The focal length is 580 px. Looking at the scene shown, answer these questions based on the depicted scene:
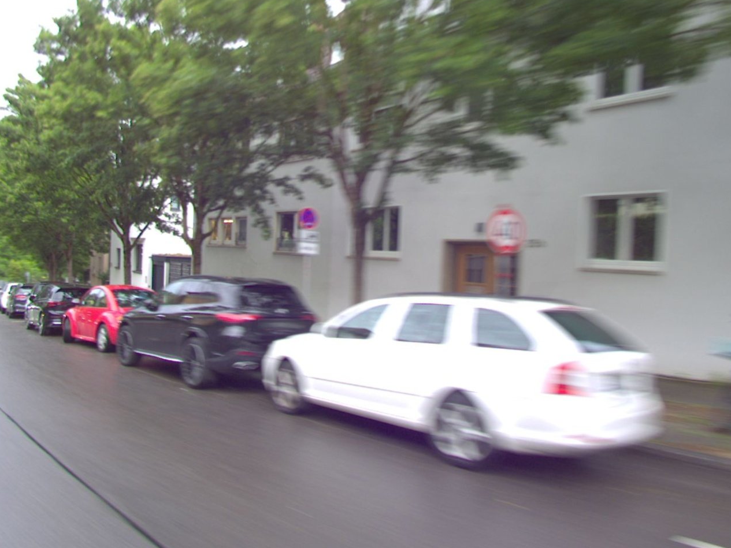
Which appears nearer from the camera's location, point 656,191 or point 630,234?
point 656,191

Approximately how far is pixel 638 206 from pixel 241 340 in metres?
9.34

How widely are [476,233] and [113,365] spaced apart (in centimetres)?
833

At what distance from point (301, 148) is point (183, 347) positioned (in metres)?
6.16

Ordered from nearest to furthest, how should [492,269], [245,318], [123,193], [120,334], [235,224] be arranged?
[245,318], [120,334], [492,269], [123,193], [235,224]

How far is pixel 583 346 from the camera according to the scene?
4.48m

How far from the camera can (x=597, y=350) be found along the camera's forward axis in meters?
4.55

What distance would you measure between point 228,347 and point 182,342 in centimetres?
143

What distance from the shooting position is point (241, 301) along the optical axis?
811 centimetres

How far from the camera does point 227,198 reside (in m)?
14.0

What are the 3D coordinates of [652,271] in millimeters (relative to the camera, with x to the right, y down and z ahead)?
(4815, -50, 9930)

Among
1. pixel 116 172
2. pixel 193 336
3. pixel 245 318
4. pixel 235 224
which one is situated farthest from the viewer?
pixel 235 224

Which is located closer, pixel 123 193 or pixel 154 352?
pixel 154 352

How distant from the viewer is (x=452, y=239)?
13245mm

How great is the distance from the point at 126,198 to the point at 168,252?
9.41m

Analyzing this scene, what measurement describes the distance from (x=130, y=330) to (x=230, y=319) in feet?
11.8

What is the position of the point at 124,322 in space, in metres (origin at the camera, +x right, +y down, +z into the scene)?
(-4.53, 0.89, 10.65)

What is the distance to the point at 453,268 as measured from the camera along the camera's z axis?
1353 cm

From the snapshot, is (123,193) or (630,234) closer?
(630,234)

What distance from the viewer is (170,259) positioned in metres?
26.6

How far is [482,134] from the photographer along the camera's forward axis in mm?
7964

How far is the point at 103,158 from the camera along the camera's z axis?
1552cm

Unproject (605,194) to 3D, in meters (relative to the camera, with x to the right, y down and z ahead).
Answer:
(4.37, -1.40, 10.70)
